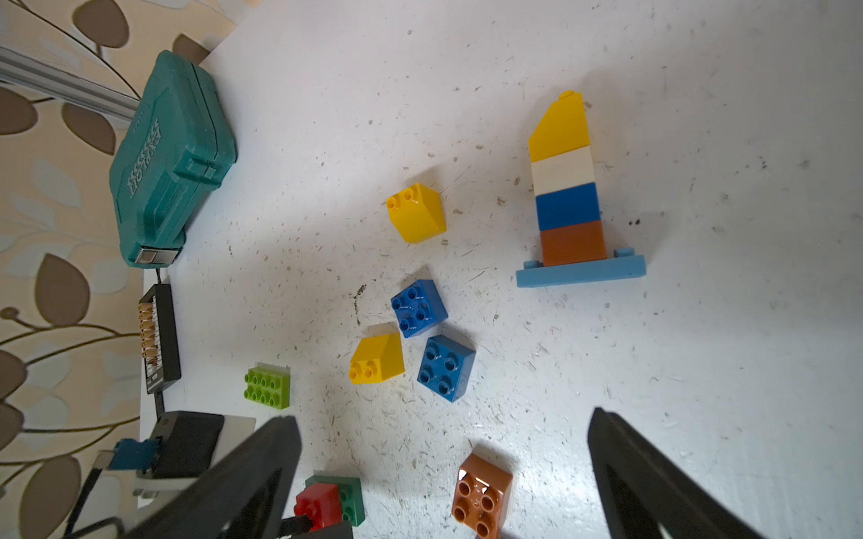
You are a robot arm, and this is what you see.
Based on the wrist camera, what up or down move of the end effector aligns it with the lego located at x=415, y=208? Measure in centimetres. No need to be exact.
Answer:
2 up
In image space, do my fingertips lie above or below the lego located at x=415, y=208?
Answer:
Below.
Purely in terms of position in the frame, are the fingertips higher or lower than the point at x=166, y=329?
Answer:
Lower.
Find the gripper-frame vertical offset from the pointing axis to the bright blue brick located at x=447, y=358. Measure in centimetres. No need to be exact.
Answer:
6 down
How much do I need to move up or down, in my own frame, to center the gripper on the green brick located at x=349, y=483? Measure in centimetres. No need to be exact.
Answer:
19 down
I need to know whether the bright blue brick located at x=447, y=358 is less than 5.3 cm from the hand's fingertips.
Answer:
Nope.
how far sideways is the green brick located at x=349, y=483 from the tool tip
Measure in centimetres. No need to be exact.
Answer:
8 left
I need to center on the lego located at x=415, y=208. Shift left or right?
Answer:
left
